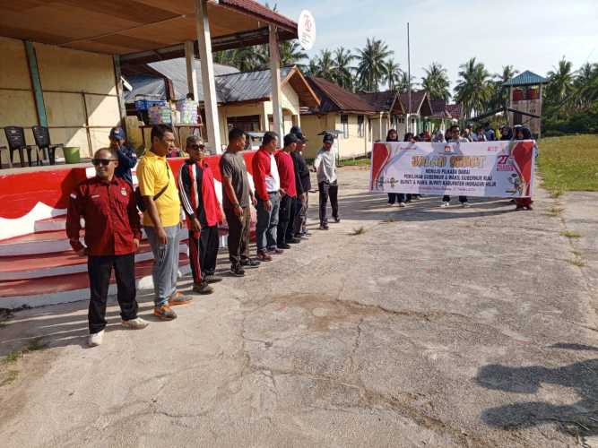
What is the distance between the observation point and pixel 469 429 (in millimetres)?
2385

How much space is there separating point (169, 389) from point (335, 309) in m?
1.80

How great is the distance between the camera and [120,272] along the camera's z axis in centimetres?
370

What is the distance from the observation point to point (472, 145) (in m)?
8.92

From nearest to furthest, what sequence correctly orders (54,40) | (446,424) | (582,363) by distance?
(446,424)
(582,363)
(54,40)

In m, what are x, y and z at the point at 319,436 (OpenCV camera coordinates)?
(0.12, 1.23, 2.39)

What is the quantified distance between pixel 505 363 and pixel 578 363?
510 mm

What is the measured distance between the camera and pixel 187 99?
910 centimetres

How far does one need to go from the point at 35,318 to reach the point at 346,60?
197ft

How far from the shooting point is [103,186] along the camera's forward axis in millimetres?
3525

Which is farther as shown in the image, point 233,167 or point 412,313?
point 233,167

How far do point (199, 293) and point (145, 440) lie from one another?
2.41 meters

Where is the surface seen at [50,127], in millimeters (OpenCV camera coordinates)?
(-6105, -2369, 10172)

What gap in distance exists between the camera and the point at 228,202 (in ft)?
16.9

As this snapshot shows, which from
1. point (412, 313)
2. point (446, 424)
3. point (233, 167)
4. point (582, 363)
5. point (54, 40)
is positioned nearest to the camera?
point (446, 424)

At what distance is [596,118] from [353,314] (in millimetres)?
59089

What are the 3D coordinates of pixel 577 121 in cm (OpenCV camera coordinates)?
(3407, -1254, 5056)

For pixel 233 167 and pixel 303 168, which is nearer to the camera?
pixel 233 167

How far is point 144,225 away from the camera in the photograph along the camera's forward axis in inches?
154

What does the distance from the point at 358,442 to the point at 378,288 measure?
244cm

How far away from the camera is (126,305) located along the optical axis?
3865mm

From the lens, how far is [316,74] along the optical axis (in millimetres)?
55156

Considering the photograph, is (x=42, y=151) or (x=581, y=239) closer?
(x=581, y=239)
